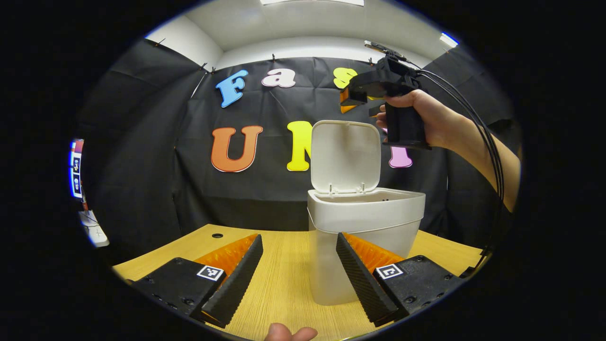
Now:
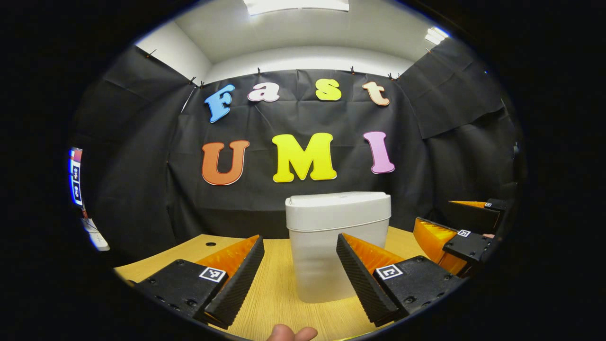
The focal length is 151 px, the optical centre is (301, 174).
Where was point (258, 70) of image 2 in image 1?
[273, 56]
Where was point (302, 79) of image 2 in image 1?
[319, 67]
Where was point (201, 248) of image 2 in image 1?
[205, 241]
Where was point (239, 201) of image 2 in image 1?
[249, 190]
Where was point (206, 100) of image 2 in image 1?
[218, 85]
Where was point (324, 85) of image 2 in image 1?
[342, 73]
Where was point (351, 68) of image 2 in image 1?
[369, 59]
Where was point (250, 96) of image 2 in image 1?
[264, 82]
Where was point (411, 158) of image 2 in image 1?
[428, 154]
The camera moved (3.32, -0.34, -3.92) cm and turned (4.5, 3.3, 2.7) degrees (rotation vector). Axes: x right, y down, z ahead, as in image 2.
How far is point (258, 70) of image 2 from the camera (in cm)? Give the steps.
Match in image 1: (273, 56)
Lens distortion: too large to triangulate
Depth by eye ≈ 89.7 cm
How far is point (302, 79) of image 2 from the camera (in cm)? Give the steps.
Match in image 1: (319, 67)
Lens distortion: too large to triangulate
Depth by eye ≈ 88.7 cm
